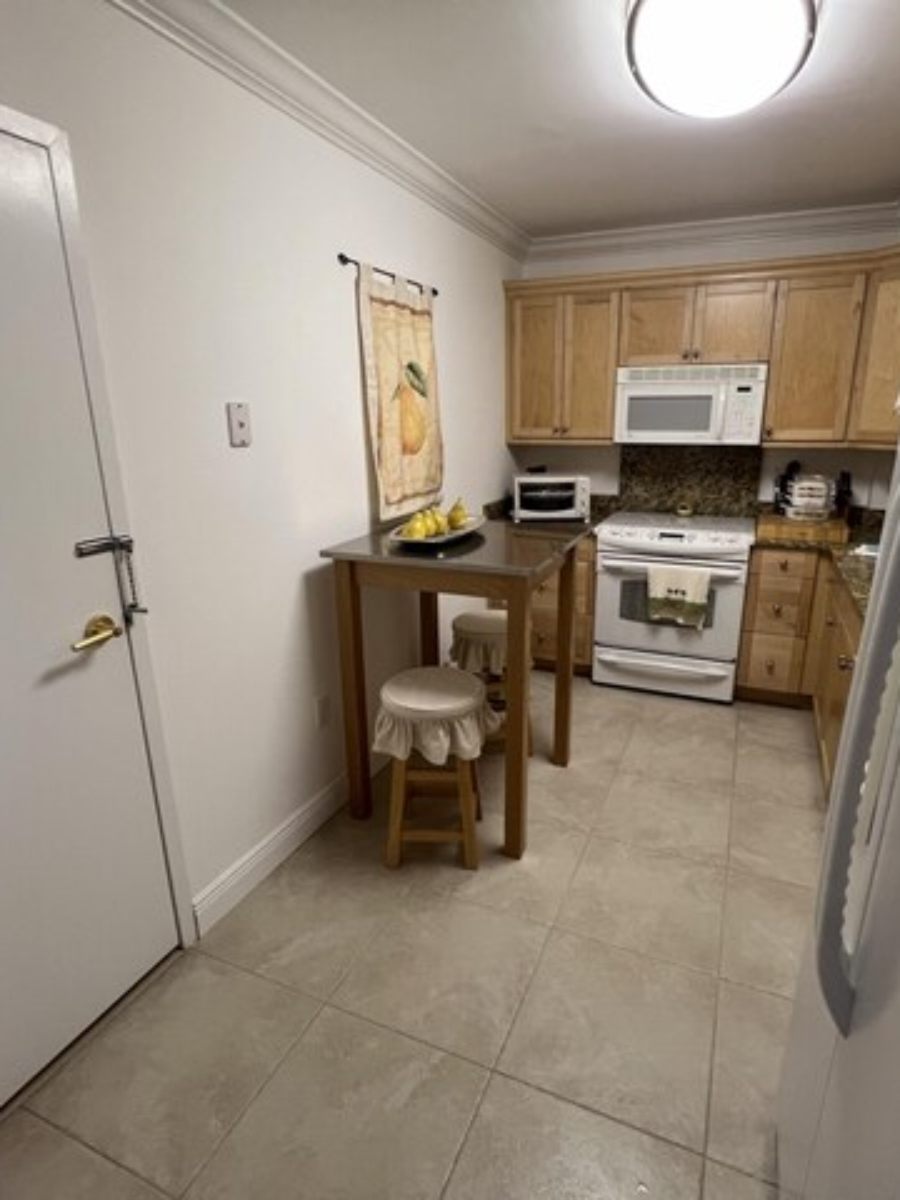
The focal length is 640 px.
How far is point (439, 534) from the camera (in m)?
2.248
